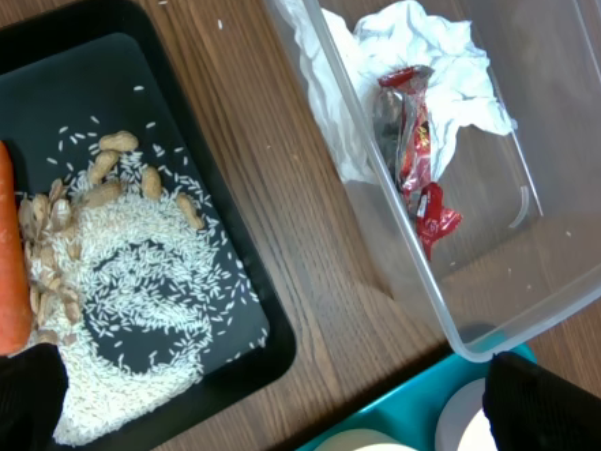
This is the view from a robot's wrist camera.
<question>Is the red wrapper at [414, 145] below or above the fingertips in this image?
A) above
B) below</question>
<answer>A)</answer>
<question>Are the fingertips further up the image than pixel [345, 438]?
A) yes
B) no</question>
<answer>A)</answer>
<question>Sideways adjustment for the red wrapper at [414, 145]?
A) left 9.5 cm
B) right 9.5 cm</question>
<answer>B)</answer>
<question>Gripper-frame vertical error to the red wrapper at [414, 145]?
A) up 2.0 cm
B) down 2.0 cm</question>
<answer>B)</answer>
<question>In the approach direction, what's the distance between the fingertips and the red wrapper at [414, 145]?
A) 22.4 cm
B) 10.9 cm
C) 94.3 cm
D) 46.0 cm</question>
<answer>A)</answer>
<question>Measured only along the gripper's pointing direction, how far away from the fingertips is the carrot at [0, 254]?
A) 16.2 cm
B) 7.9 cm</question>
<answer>A)</answer>
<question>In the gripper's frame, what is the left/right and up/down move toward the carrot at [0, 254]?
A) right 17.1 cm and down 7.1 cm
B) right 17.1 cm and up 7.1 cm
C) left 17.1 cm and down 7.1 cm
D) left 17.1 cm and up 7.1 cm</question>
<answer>C)</answer>
